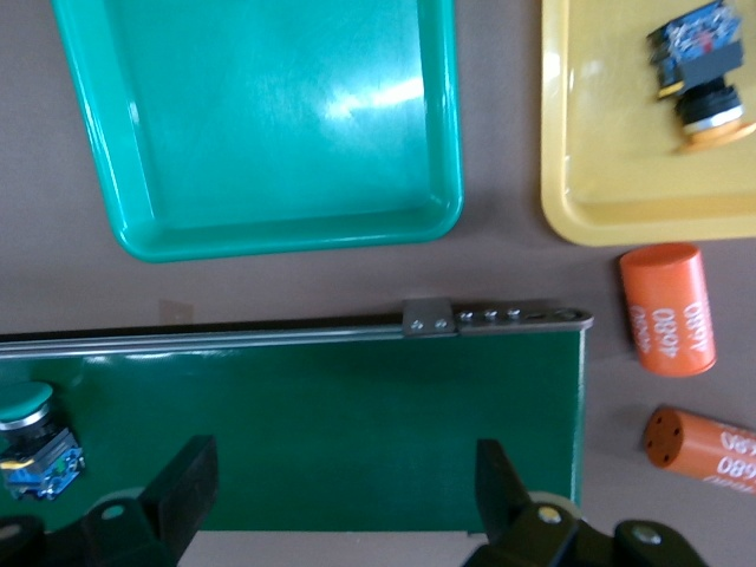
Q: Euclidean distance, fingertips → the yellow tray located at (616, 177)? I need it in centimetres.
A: Roughly 26.0 centimetres.
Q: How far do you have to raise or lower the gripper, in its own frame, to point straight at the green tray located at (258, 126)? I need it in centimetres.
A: Up 15.2 centimetres.
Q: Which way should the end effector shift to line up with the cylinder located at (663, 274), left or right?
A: Right.
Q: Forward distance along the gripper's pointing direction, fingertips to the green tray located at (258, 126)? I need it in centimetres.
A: Roughly 17.7 centimetres.
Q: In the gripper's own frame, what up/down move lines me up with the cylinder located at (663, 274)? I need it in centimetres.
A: Up 5.2 centimetres.
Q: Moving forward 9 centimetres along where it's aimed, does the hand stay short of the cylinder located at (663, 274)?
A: Yes.
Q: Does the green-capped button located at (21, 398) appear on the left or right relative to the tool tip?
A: Left.
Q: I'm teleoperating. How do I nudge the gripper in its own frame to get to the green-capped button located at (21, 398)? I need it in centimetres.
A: Left 23.4 centimetres, down 3.5 centimetres and forward 14.6 centimetres.
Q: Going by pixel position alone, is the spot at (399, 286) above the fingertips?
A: Yes.
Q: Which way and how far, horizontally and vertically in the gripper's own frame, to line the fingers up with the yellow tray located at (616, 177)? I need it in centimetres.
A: Right 17.2 centimetres and up 11.5 centimetres.
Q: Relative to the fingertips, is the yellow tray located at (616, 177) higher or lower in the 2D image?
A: Higher.
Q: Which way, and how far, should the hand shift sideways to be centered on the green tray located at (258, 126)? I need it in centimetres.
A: Left 7.4 centimetres.
